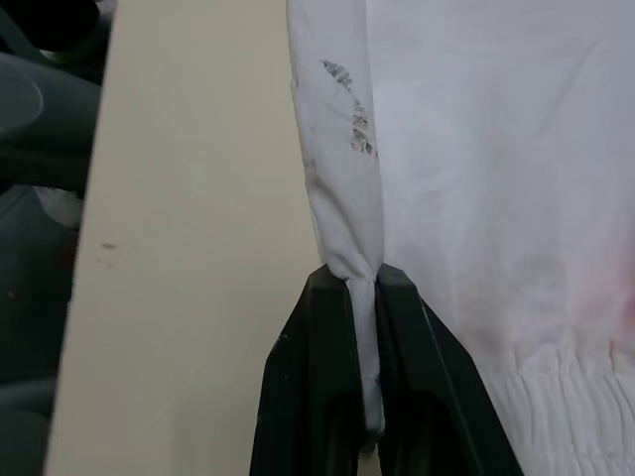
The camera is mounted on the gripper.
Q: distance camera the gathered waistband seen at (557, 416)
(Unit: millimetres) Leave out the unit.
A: 82
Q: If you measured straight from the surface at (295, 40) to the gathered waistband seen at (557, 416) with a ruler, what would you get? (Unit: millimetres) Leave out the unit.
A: 100
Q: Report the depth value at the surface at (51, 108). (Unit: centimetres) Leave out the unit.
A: 31.4
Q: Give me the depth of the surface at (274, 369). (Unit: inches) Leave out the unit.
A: 2.5
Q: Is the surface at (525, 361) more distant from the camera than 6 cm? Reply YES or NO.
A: YES.
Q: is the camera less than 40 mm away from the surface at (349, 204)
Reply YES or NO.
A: NO.
